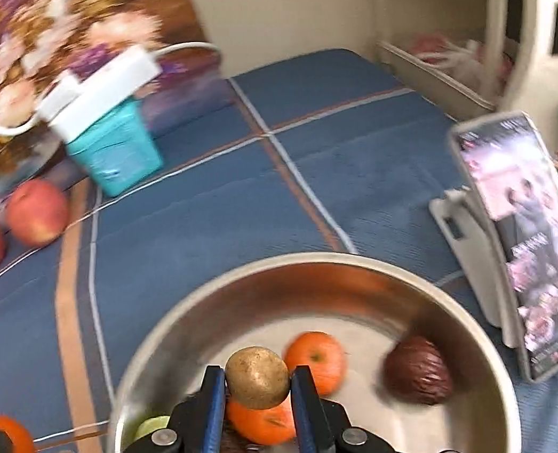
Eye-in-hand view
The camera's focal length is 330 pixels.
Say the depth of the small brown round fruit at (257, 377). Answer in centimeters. Close to 10.2 centimeters.
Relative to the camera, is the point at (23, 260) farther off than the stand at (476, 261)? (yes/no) Yes.
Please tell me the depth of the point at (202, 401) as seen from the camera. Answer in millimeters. Estimated at 85 millimeters.
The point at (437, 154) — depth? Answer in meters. Roughly 0.270 meters.
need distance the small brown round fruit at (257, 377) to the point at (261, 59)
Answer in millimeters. ~441 millimeters
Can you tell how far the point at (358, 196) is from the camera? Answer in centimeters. Around 25.2 centimeters.
